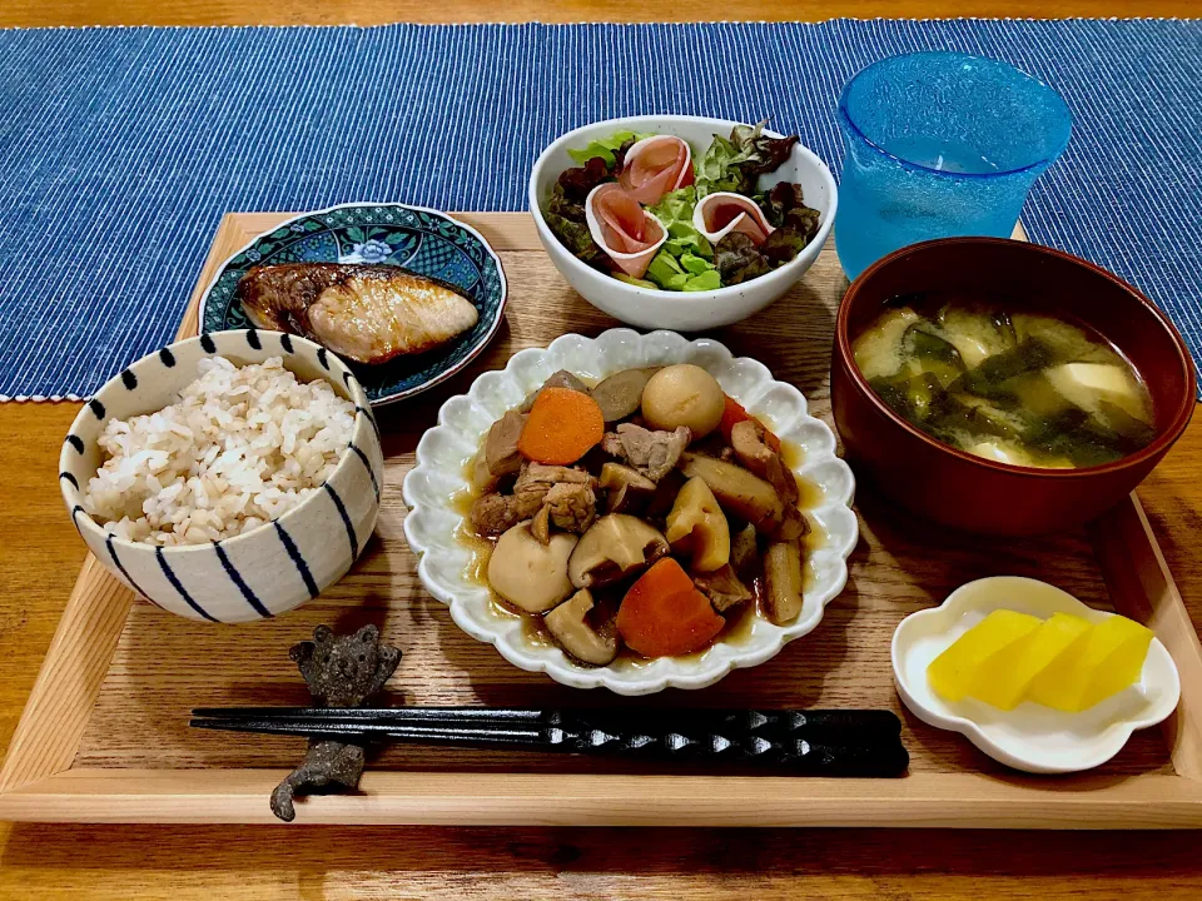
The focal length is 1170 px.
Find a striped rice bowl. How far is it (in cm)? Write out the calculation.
Location: (227, 474)
Edges: (64, 499), (380, 449)
Size in the image = sqrt((380 - 64)**2 + (499 - 449)**2) = 320 px
Actual size ~ 10.7 cm
Depth = focal length * actual size / size in the image = 1170 * 10.7 / 320 = 39.1 cm
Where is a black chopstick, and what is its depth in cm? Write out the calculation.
Location: (606, 732)
Edges: (195, 717), (902, 747)
Size in the image = sqrt((902 - 195)**2 + (747 - 717)**2) = 708 px
Actual size ~ 22.8 cm
Depth = focal length * actual size / size in the image = 1170 * 22.8 / 708 = 37.7 cm
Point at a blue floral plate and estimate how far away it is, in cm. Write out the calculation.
Location: (378, 247)
Edges: (231, 257), (503, 297)
Size in the image = sqrt((503 - 231)**2 + (297 - 257)**2) = 275 px
Actual size ~ 12.4 cm
Depth = focal length * actual size / size in the image = 1170 * 12.4 / 275 = 52.8 cm
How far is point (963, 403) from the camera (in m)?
0.43
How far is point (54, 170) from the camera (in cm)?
70.7
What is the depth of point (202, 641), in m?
0.41
